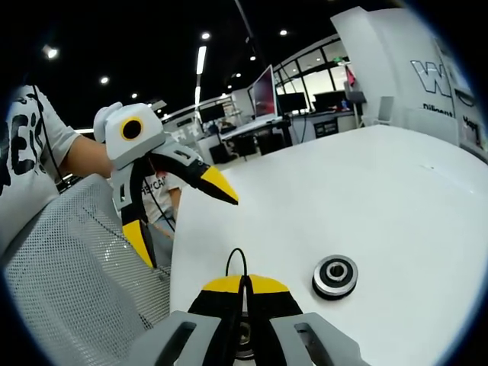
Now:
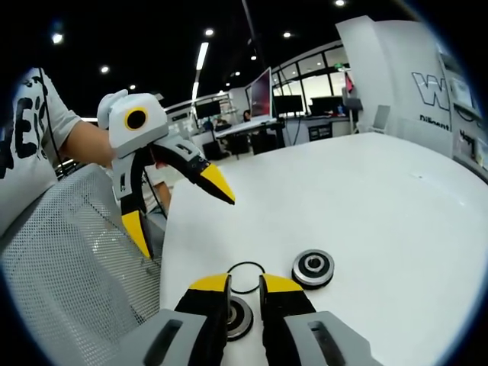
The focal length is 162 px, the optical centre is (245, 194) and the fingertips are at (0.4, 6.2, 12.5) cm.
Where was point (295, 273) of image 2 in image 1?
[316, 283]
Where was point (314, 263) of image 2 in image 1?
[337, 271]
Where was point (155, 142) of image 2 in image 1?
[152, 151]
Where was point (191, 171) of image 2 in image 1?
[192, 176]
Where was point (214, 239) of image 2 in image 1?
[223, 244]
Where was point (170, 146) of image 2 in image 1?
[168, 153]
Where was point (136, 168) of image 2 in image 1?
[135, 178]
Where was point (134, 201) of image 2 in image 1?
[135, 211]
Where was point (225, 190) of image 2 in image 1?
[228, 191]
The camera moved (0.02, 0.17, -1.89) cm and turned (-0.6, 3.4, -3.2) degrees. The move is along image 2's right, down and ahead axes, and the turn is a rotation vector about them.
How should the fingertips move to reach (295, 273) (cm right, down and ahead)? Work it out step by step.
Match in image 1: (316, 283)
Lens distortion: too large to triangulate
Estimated depth ≈ 13.1 cm
Right of the camera ≈ 4.6 cm
Down from the camera ≈ 7.3 cm
Offset = (right, down, depth) - fingertips = (4.6, 7.3, 13.1) - (0.4, 6.2, 12.5) = (4.2, 1.1, 0.6) cm
Between the fingers? maybe
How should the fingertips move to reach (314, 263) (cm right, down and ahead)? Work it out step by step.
Match in image 1: (337, 271)
Lens distortion: too large to triangulate
Estimated depth ≈ 13.3 cm
Right of the camera ≈ 6.5 cm
Down from the camera ≈ 6.5 cm
Offset = (right, down, depth) - fingertips = (6.5, 6.5, 13.3) - (0.4, 6.2, 12.5) = (6.1, 0.3, 0.8) cm
Between the fingers? no
